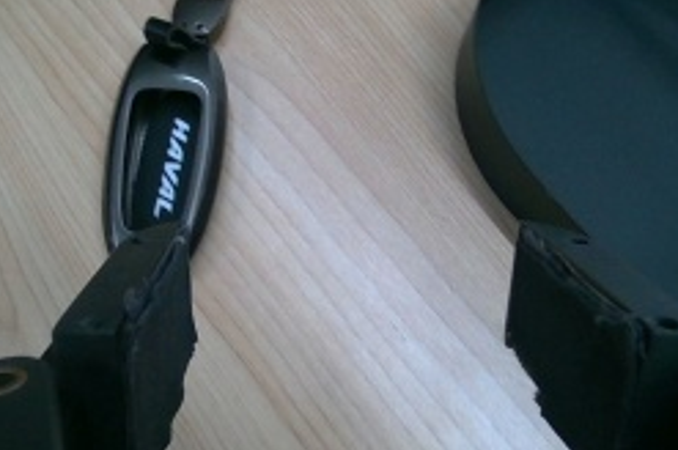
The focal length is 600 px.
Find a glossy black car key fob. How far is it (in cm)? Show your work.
Position in the image: (166, 141)
Opposite edges: (122, 97), (226, 109)
Span in pixels = sqrt((226 - 122)^2 + (109 - 97)^2) = 105 px
Physical span: about 3.7 cm
Distance = focal length * physical span / span in pixels = 600 * 3.7 / 105 = 21.1 cm
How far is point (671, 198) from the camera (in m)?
0.22
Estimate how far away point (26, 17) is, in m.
0.24
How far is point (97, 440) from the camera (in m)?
0.07
